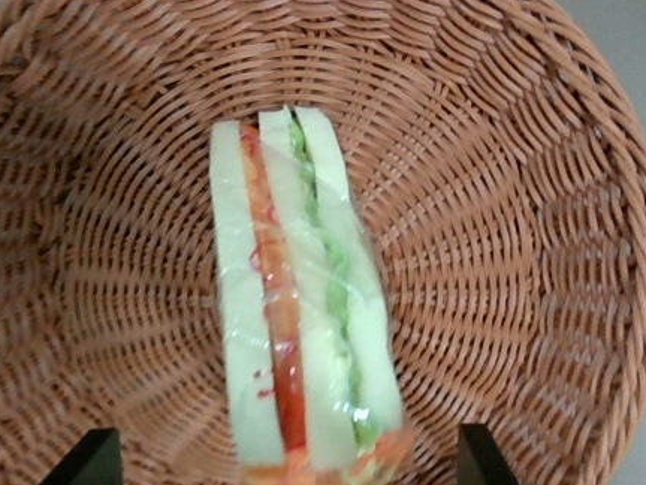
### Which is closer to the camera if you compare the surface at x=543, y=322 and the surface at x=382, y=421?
The surface at x=382, y=421

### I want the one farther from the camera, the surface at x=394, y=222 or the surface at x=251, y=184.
The surface at x=394, y=222

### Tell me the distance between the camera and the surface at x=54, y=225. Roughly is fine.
Approx. 10 in

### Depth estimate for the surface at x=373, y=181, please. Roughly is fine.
Approx. 10 in

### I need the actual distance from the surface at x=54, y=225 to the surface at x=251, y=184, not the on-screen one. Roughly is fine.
Approx. 4 in

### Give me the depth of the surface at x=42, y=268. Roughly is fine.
Approx. 10 in

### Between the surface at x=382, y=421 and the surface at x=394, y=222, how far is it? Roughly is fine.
Approx. 4 in

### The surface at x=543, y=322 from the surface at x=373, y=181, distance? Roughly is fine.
Approx. 4 in

